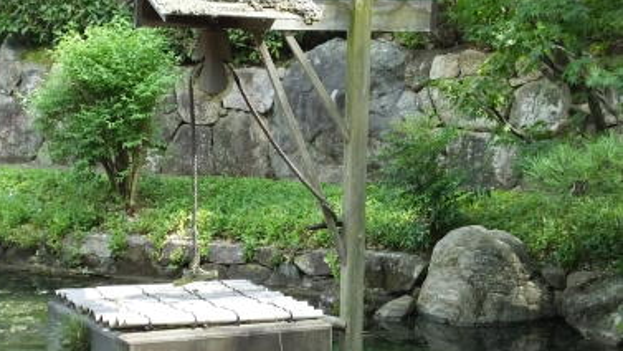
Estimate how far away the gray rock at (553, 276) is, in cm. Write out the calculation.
Edge pixels: (553, 264), (553, 290)
Real size ≈ 22.0 cm
Size in pixels = 290 - 264 = 26 px
Focal length ≈ 1310 px
Depth = focal length × real size / size in pixels = 1310 × 22.0 / 26 = 1108.5 cm
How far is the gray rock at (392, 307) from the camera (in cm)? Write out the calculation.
Edge pixels: (373, 319), (415, 302)
Real size ≈ 38.2 cm
Size in pixels = √((415 - 373)² + (319 - 302)²) = 45 px
Depth = focal length × real size / size in pixels = 1310 × 38.2 / 45 = 1112.0 cm
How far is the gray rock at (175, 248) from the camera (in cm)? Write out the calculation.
Edge pixels: (158, 253), (192, 253)
Real size ≈ 32.2 cm
Size in pixels = 192 - 158 = 34 px
Depth = focal length × real size / size in pixels = 1310 × 32.2 / 34 = 1240.6 cm
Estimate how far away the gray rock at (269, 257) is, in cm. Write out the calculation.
Edge pixels: (253, 256), (282, 256)
Real size ≈ 26.8 cm
Size in pixels = 282 - 253 = 29 px
Depth = focal length × real size / size in pixels = 1310 × 26.8 / 29 = 1210.6 cm
